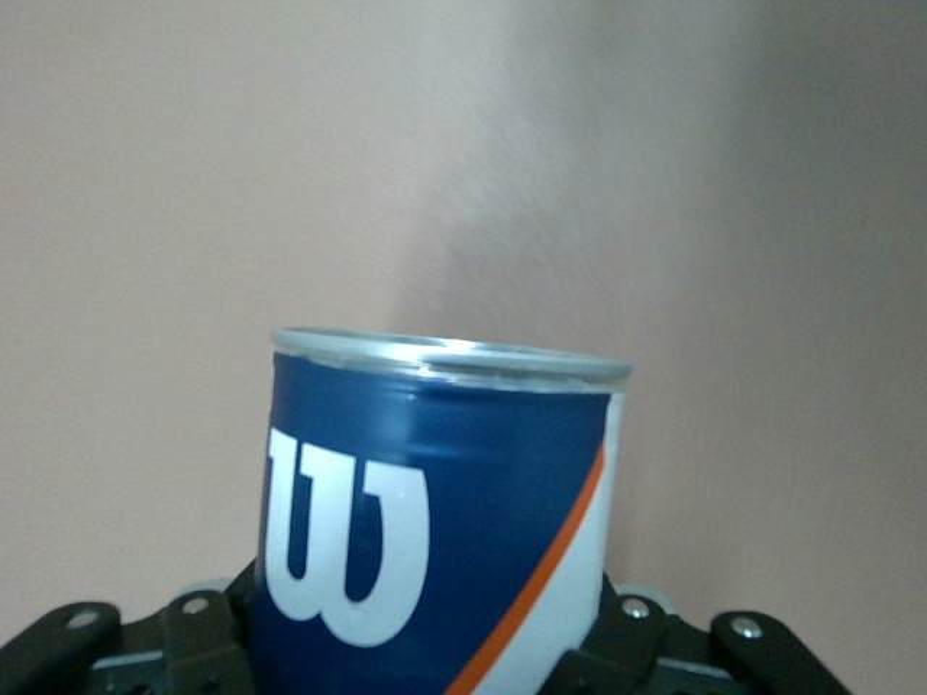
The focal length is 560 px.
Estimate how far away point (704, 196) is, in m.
0.213
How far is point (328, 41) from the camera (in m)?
0.231
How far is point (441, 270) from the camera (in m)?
0.221
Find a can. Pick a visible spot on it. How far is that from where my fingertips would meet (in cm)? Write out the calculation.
Where the fingertips would meet: at (432, 565), depth ~ 16.4 cm
Can: at (439, 477), depth ~ 8.7 cm
Forward = object depth - fingertip depth = 8.7 - 16.4 = -7.7 cm
Right of the fingertips ~ 0.6 cm
Down from the fingertips ~ -4.3 cm
Total distance = sqrt(forward**2 + right**2 + down**2) = sqrt((-7.7)**2 + 0.6**2 + (-4.3)**2) = 8.8 cm
